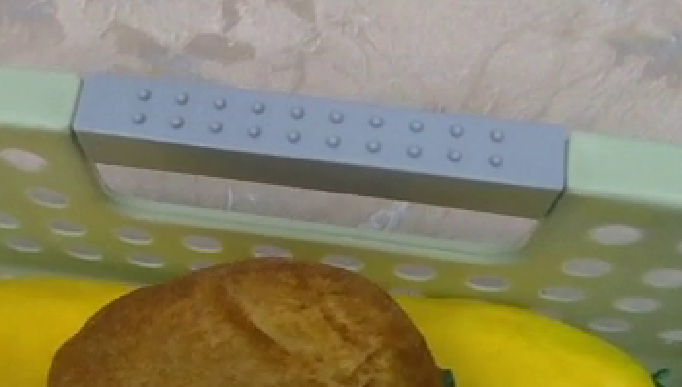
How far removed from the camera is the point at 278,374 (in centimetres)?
12.0

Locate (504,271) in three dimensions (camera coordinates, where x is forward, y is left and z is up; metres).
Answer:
(0.167, -0.031, -0.015)

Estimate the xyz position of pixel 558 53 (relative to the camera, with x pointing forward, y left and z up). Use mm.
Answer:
(238, -58, 38)

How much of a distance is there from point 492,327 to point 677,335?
0.154ft

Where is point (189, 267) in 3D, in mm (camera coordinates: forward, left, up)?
(184, 34, -16)

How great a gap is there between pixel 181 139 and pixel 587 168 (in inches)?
2.50

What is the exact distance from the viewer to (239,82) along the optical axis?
231 mm

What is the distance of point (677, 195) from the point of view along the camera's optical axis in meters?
0.13

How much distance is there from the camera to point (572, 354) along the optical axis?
16.6 cm

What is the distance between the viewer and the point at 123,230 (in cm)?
17.0

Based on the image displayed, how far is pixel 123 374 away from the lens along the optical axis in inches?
4.79

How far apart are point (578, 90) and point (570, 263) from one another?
0.09 meters

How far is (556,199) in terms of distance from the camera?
138 millimetres

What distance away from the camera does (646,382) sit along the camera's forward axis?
0.546 feet

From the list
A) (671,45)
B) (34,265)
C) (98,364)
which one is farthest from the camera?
(671,45)

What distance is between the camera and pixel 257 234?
16.3 cm

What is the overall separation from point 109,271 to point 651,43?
0.517 feet

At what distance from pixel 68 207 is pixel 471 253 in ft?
0.26

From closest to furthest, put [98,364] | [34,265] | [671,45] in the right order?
[98,364] < [34,265] < [671,45]

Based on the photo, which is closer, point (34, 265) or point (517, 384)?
point (517, 384)

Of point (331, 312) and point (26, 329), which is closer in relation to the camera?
point (331, 312)

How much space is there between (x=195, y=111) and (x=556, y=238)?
0.217ft

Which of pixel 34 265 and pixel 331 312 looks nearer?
pixel 331 312
